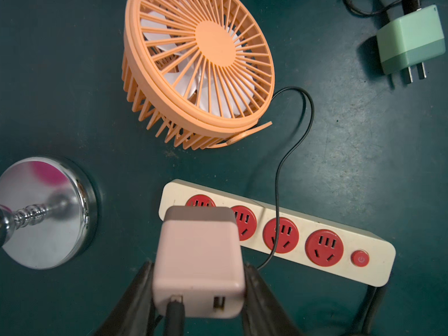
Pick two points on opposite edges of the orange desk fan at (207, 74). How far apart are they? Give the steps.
Actual size ~ 12.8 cm
Endpoints: (122, 74), (274, 74)
Size in the image = 274 - 122 = 152 px
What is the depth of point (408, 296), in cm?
21.8
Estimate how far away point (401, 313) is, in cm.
22.0
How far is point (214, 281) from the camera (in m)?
0.079
